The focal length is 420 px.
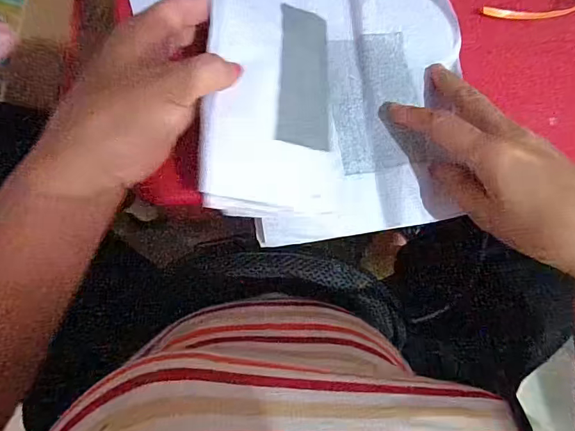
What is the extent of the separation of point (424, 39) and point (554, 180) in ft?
0.491

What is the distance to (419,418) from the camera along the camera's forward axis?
0.623 feet

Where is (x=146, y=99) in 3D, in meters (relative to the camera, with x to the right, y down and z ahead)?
(-0.071, -0.060, 0.212)

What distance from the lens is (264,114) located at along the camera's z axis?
27.2 cm

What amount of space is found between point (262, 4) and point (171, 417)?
0.251 metres

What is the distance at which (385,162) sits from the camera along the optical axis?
1.018ft

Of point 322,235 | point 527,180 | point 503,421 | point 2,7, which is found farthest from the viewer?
point 2,7

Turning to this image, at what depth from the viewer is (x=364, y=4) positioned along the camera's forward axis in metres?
0.314

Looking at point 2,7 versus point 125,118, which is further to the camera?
point 2,7

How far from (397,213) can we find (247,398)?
17.5cm

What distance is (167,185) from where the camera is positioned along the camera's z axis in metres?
0.311

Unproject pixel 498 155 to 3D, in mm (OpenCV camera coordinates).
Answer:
(125, -37, 243)

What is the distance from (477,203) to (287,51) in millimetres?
164

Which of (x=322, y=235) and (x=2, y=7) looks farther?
(x=2, y=7)

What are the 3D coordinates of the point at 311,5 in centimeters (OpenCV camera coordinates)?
(1.9, -16.1, 30.9)

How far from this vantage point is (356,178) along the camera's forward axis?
1.011 ft

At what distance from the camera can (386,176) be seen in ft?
1.015

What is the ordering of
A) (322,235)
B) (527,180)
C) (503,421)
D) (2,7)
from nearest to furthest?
(503,421) → (527,180) → (322,235) → (2,7)

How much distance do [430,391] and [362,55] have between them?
238mm

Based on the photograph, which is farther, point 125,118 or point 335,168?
point 335,168

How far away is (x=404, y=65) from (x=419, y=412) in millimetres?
241

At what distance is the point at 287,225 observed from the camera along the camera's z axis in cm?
29.5

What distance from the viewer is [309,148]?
0.291 metres
